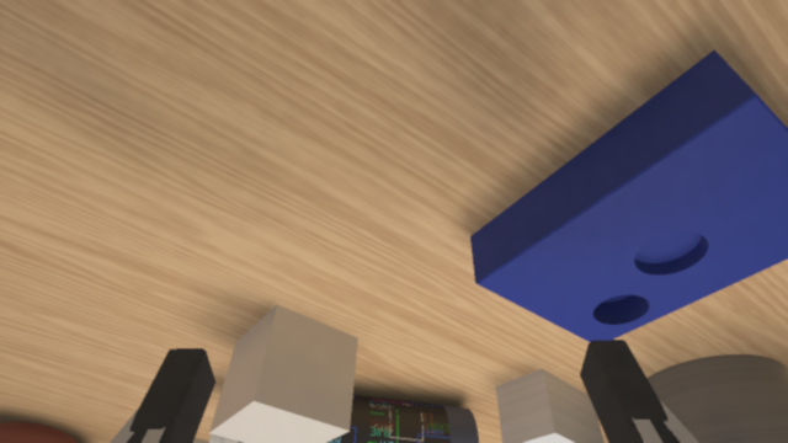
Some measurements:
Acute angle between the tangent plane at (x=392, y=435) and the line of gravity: 4°
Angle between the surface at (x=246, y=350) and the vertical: 0°
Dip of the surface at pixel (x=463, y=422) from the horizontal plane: 68°
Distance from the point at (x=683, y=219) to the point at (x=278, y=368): 14.7 cm
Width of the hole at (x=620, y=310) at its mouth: 1.8 cm
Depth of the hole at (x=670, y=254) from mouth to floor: 0.5 cm
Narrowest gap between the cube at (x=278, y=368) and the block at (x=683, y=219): 8.2 cm
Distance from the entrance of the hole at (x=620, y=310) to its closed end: 0.9 cm
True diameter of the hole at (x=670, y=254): 2.0 cm
